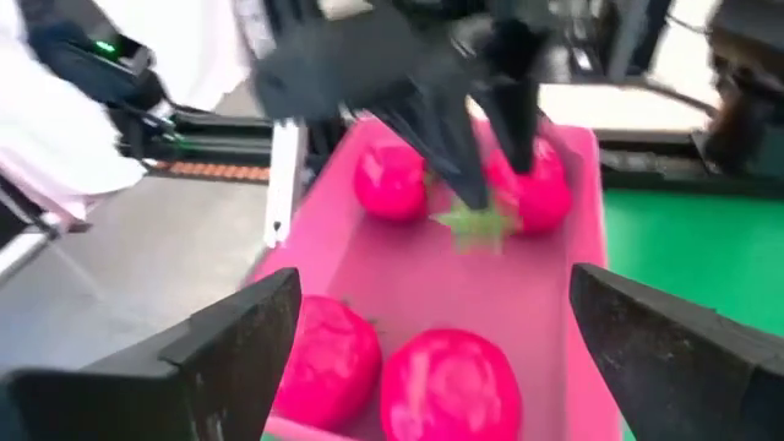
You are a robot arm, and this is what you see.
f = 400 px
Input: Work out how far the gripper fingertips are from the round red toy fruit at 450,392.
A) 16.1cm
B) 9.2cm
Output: B) 9.2cm
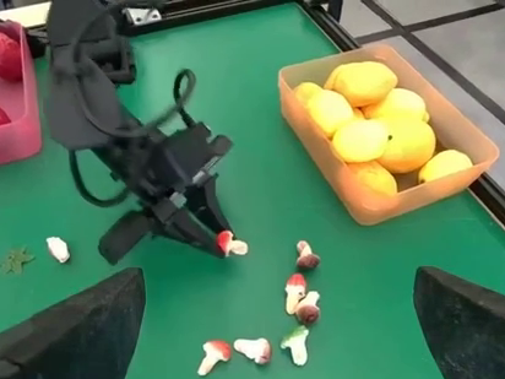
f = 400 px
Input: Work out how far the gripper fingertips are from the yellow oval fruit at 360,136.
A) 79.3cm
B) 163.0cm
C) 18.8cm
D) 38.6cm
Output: D) 38.6cm
